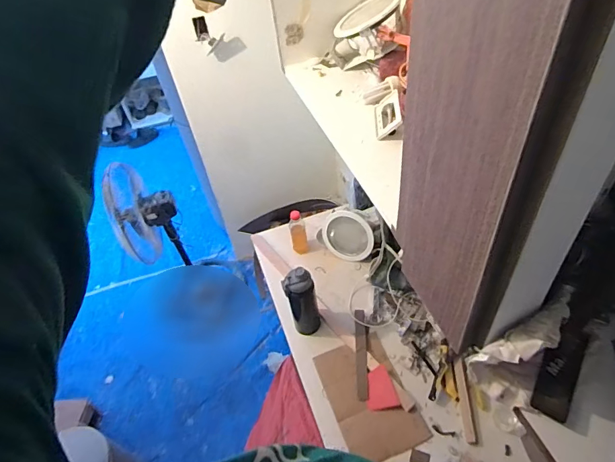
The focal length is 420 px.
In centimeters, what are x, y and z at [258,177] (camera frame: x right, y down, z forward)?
(-26.6, -30.2, 234.9)

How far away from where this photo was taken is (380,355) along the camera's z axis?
1224 millimetres

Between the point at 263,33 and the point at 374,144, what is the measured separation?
45.50 inches

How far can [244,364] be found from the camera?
223.1 centimetres

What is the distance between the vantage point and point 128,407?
87.02 inches

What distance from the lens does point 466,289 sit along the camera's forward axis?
47.8cm

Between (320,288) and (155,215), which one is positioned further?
(155,215)

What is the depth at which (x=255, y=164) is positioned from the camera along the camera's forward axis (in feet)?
7.491

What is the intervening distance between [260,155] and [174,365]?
4.024 ft

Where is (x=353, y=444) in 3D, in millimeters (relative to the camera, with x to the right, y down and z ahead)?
(123, 547, 1085)

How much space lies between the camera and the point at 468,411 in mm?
1064

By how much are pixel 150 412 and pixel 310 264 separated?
128.8 centimetres

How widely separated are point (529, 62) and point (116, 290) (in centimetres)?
281.3

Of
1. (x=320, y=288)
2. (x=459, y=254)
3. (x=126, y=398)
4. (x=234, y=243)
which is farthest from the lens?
(x=234, y=243)

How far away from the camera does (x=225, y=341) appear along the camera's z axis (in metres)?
2.379

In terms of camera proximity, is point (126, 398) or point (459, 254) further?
point (126, 398)

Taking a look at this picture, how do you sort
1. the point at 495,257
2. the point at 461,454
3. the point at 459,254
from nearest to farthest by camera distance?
the point at 495,257, the point at 459,254, the point at 461,454

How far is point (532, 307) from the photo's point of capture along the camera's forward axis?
0.495m

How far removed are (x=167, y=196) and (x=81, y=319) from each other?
1.140 meters

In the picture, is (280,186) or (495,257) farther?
(280,186)

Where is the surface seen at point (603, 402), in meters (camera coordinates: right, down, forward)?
(0.356, 0.205, 0.475)

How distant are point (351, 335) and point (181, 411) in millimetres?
1288

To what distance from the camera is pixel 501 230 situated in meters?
0.386
